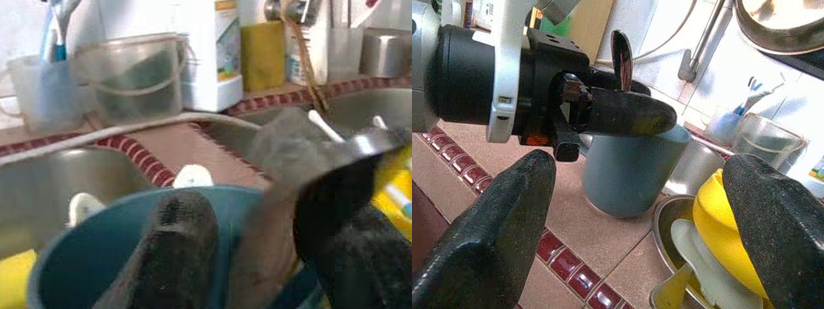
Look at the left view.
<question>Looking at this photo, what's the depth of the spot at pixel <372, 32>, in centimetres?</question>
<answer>Approx. 71cm</answer>
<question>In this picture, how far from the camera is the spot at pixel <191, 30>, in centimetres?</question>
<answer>Approx. 54cm</answer>
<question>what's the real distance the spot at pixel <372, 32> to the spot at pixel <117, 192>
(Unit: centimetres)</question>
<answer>Approx. 48cm</answer>
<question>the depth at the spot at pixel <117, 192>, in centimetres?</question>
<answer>Approx. 50cm</answer>
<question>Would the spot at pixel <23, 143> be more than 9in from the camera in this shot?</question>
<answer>Yes</answer>
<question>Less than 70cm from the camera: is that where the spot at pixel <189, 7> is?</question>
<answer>Yes</answer>
